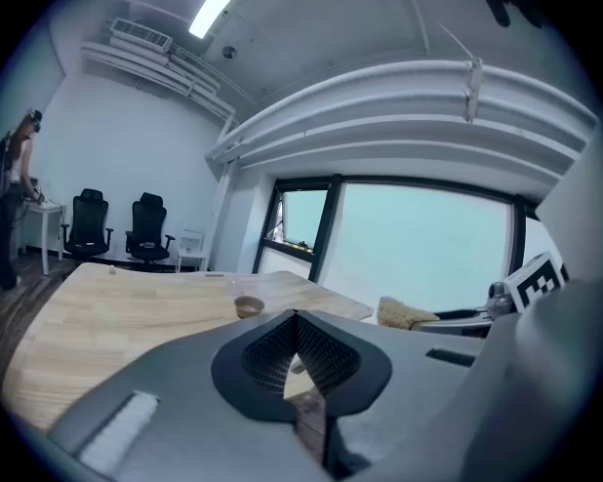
Q1. please estimate depth for the surface at (x=368, y=251)
No need to be exact.
A1. 1.3 meters.

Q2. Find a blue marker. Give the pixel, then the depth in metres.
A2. Not in the image.

Q3. Would the bowl be more than 0.4 meters from the camera in this shot?
A3. Yes.

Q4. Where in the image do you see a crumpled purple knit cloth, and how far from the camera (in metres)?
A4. Not found.

Q5. Please tell me the depth of the surface at (x=193, y=250) as seen from the camera. No need to be exact.
A5. 2.1 meters.

